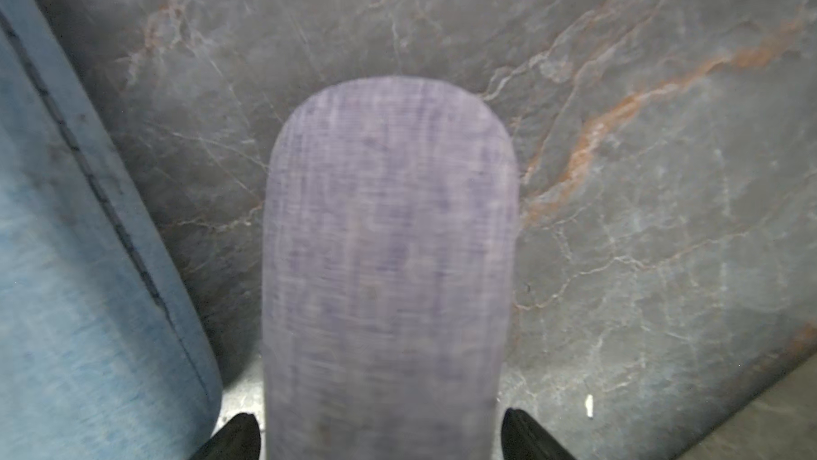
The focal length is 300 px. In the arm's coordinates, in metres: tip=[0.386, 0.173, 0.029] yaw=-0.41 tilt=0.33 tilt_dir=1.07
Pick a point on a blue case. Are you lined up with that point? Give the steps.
Blue case: pixel (73, 312)
Where the gripper would land: (383, 427)
Gap right in the image ≈ -0.072 m
Gap up in the image ≈ 0.041 m
Image right, in the arm's axes = (cos(yaw), sin(yaw)) = (cos(-0.41), sin(-0.41)) = (0.917, -0.399)
Image up, in the arm's axes = (-sin(yaw), cos(yaw)) = (0.399, 0.917)
Move = gap right · image right + gap up · image up = -0.072 · (0.917, -0.399) + 0.041 · (0.399, 0.917) = (-0.050, 0.066) m
Goal = tip + move = (0.386, 0.173) + (-0.050, 0.066) = (0.336, 0.239) m
Distance to move = √((-0.050)² + 0.066²) = 0.083 m
Lined up (within 0.02 m)? 0.083 ≥ 0.02, so no
